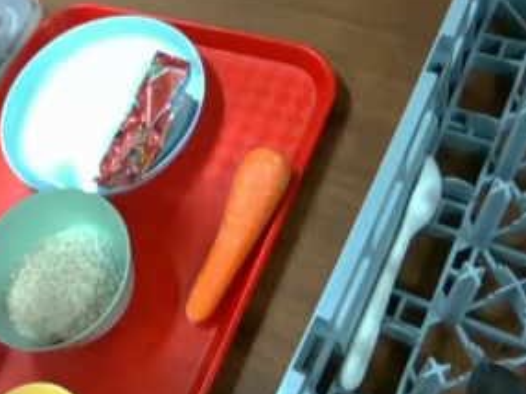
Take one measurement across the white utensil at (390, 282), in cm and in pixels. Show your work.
Actual size ≈ 14.8 cm
Endpoints: (347, 388), (437, 168)
Apparent size = √((437 − 347)² + (388 − 168)²) = 238 px
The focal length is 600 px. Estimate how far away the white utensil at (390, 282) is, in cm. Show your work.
Depth = focal length × actual size / apparent size = 600 × 14.8 / 238 = 37.3 cm
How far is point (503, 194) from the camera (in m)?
0.319
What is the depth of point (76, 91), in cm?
54.0
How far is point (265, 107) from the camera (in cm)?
48.1
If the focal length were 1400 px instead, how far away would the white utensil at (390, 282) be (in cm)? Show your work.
Depth = focal length × actual size / apparent size = 1400 × 14.8 / 238 = 87.1 cm
